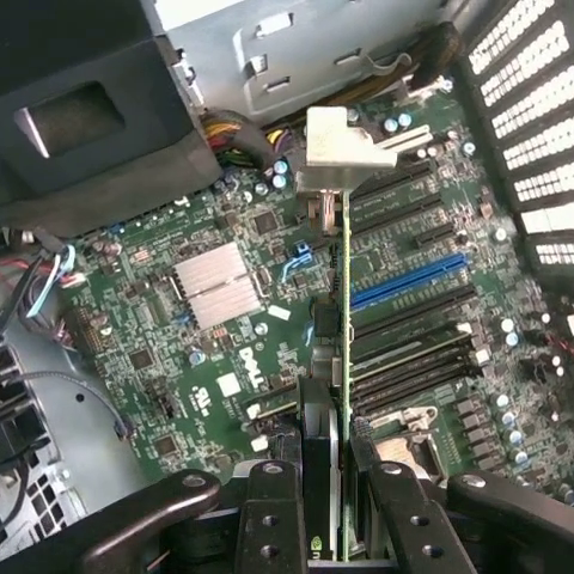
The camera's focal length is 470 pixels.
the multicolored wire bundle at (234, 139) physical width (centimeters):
2.4
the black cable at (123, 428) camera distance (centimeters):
27.6
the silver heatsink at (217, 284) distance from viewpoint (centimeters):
29.2
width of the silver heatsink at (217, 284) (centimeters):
4.1
